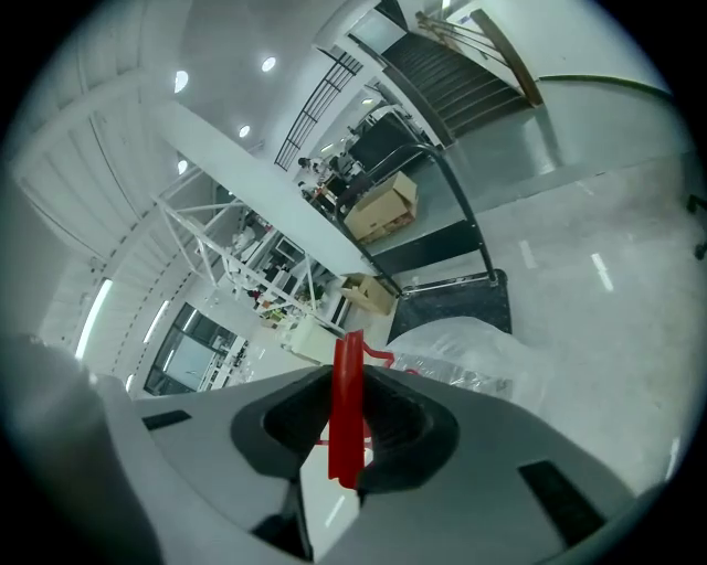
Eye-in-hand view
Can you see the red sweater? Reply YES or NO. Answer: NO
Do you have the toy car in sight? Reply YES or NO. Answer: NO
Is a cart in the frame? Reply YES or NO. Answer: YES
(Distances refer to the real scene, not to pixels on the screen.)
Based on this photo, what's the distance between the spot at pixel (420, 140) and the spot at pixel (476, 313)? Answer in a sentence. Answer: The actual distance between the spot at pixel (420, 140) and the spot at pixel (476, 313) is close to 2.18 m.
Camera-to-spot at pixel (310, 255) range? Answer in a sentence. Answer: The range from the camera to the spot at pixel (310, 255) is 1.42 m.
